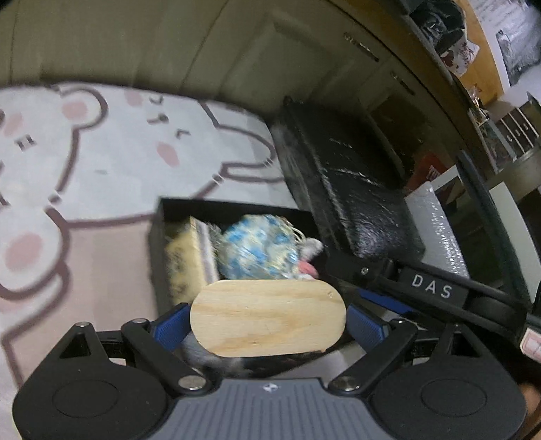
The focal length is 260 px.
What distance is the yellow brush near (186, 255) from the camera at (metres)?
0.216 meters
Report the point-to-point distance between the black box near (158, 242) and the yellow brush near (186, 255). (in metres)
0.034 meters
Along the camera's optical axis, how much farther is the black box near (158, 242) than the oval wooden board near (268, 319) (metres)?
0.101 meters
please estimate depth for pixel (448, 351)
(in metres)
0.063 meters
